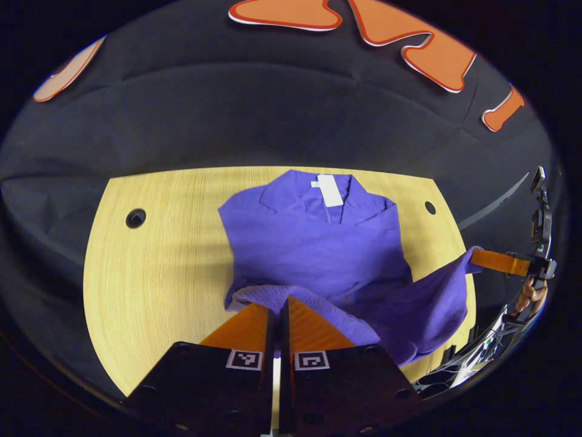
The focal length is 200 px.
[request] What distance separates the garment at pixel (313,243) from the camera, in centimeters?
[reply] The garment at pixel (313,243) sits about 38.0 cm away.
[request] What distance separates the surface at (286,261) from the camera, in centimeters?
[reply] The surface at (286,261) sits about 35.3 cm away.
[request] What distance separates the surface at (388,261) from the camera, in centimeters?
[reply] The surface at (388,261) sits about 38.8 cm away.
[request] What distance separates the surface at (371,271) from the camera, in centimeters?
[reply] The surface at (371,271) sits about 37.0 cm away.
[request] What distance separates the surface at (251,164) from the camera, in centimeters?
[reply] The surface at (251,164) sits about 44.9 cm away.
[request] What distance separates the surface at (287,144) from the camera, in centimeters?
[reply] The surface at (287,144) sits about 39.3 cm away.
